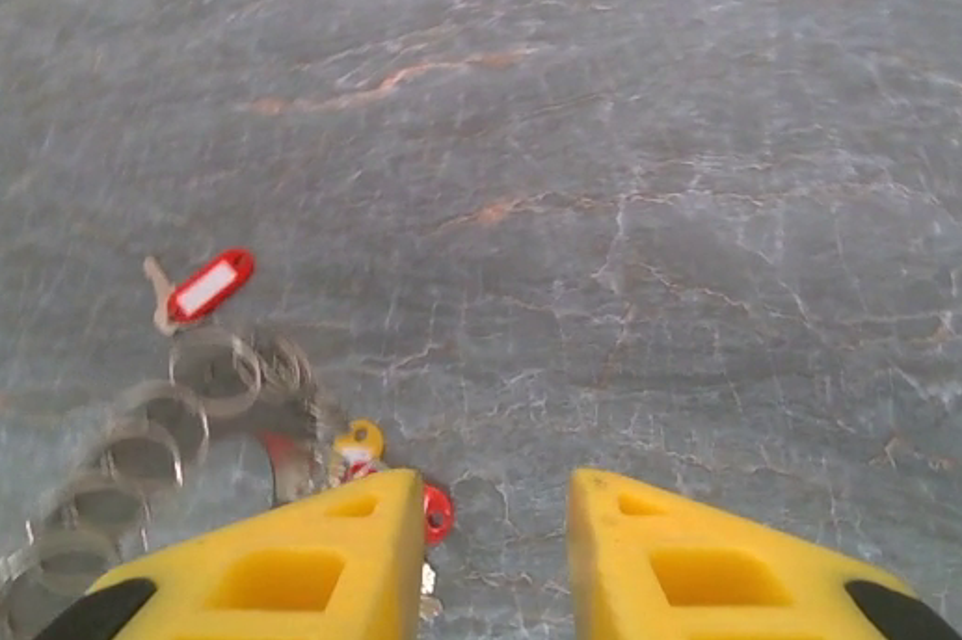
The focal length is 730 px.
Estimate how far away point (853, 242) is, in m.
0.31
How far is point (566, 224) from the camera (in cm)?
34.2
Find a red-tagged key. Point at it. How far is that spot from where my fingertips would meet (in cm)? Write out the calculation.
Where the fingertips would meet: at (497, 502), depth ≈ 9.3 cm
Red-tagged key: at (233, 266), depth ≈ 37.1 cm
Ahead = object depth - fingertip depth = 37.1 - 9.3 = 27.8 cm
Right of the fingertips ≈ -13.4 cm
Down from the fingertips ≈ -1.5 cm
Total distance = sqrt(ahead^2 + right^2 + down^2) = sqrt(27.8^2 + (-13.4)^2 + (-1.5)^2) = 30.9 cm
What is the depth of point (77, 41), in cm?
50.6
